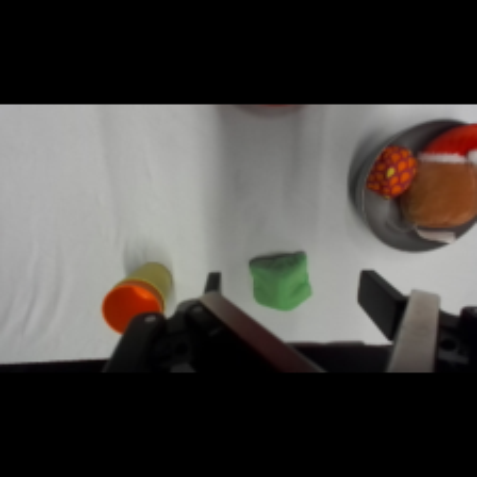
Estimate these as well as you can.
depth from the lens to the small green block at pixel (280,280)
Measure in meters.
0.400 m
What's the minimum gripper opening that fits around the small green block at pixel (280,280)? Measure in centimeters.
9.1 cm
